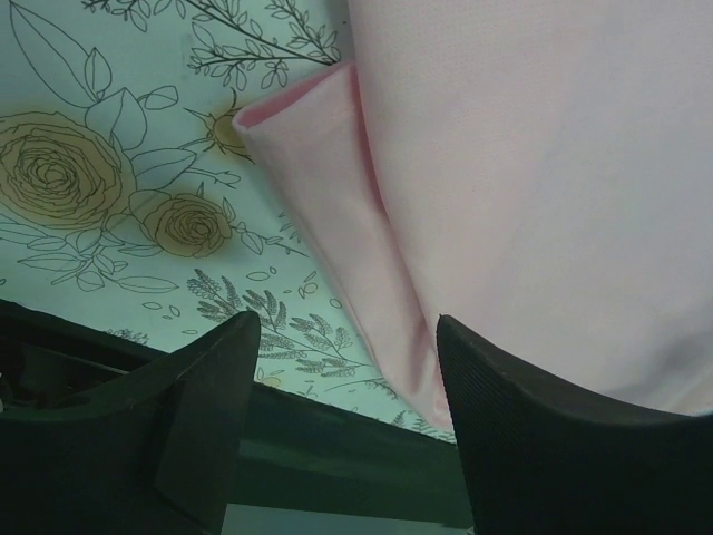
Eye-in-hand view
Let me know the depth of point (616,22).
Answer: It's 141 mm away.
How far away from the viewer does point (144,392) sit?
Answer: About 79 mm from the camera.
depth check: point (467,278) vs point (293,172), which is farther
Answer: I'd go with point (467,278).
Find how much deeper point (402,428) is than point (345,93) in this image.
Answer: It's 170 mm farther away.
Estimate the camera's range to point (665,95).
Answer: Estimated at 166 mm.
